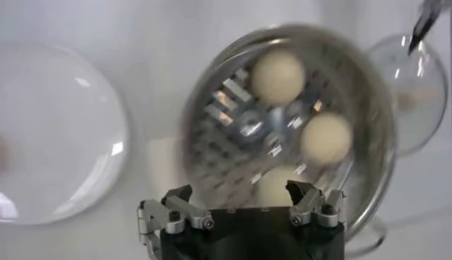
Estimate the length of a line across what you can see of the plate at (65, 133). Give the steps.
Real size ≈ 30.9 cm
Edges: (64, 49), (64, 218)
Size in the image = 218 - 49 = 169 px
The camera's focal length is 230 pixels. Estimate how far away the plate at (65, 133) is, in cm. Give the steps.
Depth = focal length × real size / size in the image = 230 × 30.9 / 169 = 42.1 cm
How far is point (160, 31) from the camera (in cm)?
44.9
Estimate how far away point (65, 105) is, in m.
0.421
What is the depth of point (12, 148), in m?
0.411
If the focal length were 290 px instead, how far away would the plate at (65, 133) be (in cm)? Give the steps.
Depth = focal length × real size / size in the image = 290 × 30.9 / 169 = 53.0 cm
